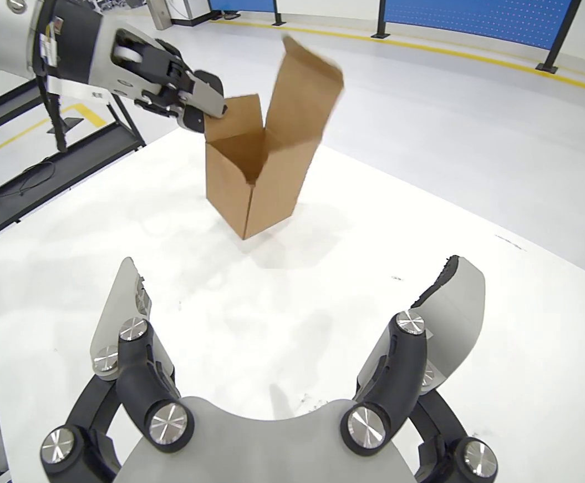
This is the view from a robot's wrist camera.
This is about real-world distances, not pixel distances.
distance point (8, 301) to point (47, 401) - 20 cm.
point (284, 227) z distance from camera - 38 cm.
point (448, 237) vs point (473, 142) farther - Point (473, 142).
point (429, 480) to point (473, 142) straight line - 186 cm.
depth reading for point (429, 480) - 7 cm.
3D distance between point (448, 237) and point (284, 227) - 22 cm.
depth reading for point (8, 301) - 36 cm.
